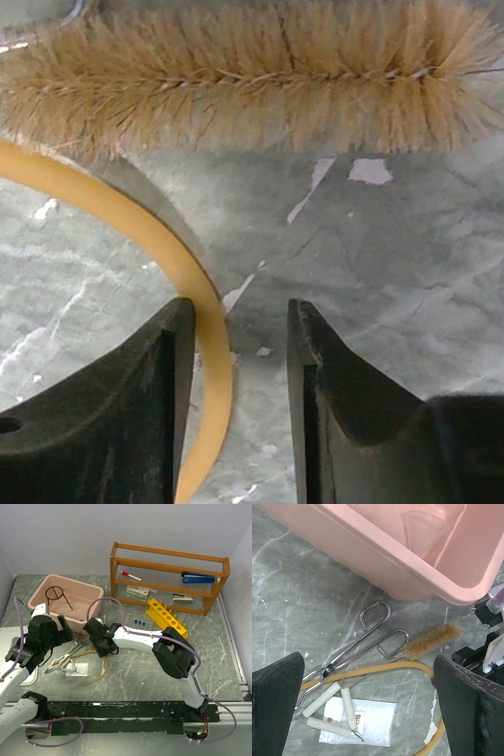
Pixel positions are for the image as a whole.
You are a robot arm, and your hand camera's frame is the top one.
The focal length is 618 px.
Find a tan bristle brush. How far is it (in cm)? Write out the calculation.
Location: (247, 75)
Edge pixels: (242, 6), (246, 149)
Size in the image = √((246 − 242)² + (149 − 6)²) = 143 px
Actual size ≈ 2.9 cm
Depth = focal length × actual size ÷ size in the image = 618 × 2.9 ÷ 143 = 12.5 cm
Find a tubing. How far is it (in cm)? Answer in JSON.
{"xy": [210, 338], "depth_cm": 15.4}
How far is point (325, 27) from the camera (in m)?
0.121
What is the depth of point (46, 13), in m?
0.123
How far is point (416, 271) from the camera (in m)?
0.146
